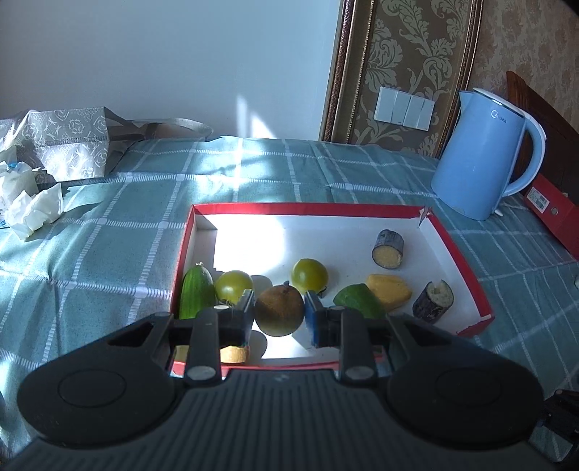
Point column 114, row 290 to point column 281, row 219, how far? Report lengths in centimetres. Number only.
20.6
Quick one: depth of point column 303, row 191? Report lengths in centimetres. Number only.
40.4
Need to know if point column 281, row 219 is further from the camera than point column 357, row 120.
No
